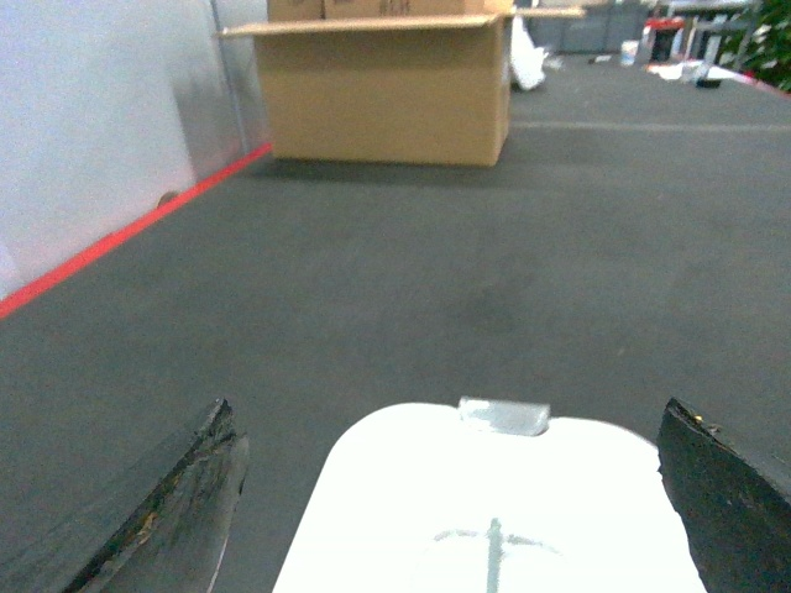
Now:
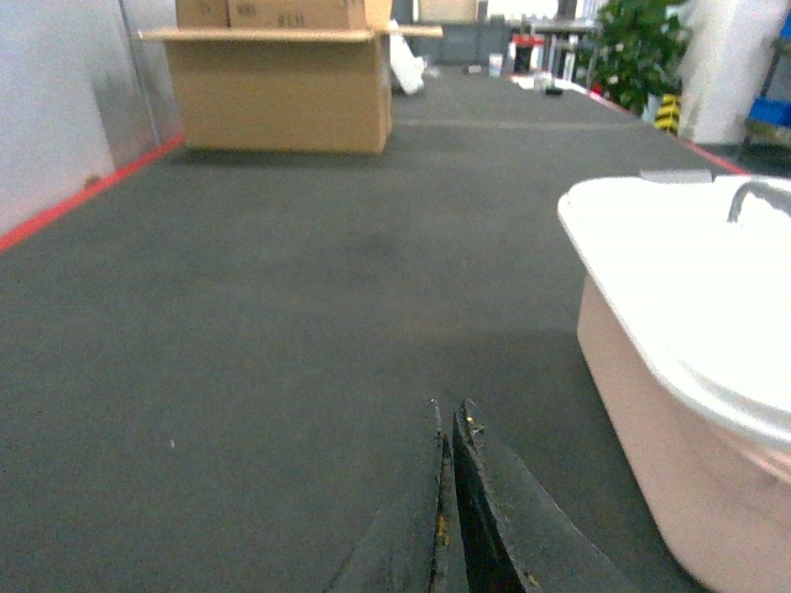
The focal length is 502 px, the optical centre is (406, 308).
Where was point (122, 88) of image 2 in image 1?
[209, 92]
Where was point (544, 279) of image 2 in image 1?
[757, 395]
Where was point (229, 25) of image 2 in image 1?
[323, 17]
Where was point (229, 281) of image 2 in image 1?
[285, 358]
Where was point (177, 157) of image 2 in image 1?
[260, 170]
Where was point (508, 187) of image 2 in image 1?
[668, 218]
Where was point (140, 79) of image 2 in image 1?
[229, 81]
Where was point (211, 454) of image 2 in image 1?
out of view
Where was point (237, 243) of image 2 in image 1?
[306, 295]
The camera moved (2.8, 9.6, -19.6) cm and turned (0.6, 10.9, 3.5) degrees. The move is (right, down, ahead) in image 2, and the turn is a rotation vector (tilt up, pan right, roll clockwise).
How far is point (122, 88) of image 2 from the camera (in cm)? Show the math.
In image 1: (209, 92)
Lens distortion: small
Corrected for the turn = (209, 92) rotated by (-0.6, -10.9, -3.5) degrees = (75, 93)
Disparity in x = 75 - 122 = -47 px
Pixels from centre = 75 - 406 = -331 px
Depth = (focal length * move right - pixels from centre * move ahead) / disparity = (502 * 2.8 - (-331) * (-19.6)) / (-47) = (1405.6 - 6487.6) / (-47) = -5082 / (-47) = 108.1 cm
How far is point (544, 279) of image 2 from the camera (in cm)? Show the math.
In image 1: (757, 395)
Lens distortion: small
Corrected for the turn = (757, 395) rotated by (-0.6, -10.9, -3.5) degrees = (635, 374)
Disparity in y = 374 - 279 = 95 px
Pixels from centre = 374 - 308 = 66 px
Depth = (focal length * move down - pixels from centre * move ahead) / disparity = (502 * 9.6 - 66 * (-19.6)) / 95 = (4819.2 - (-1293.6)) / 95 = 6112.8 / 95 = 64.3 cm
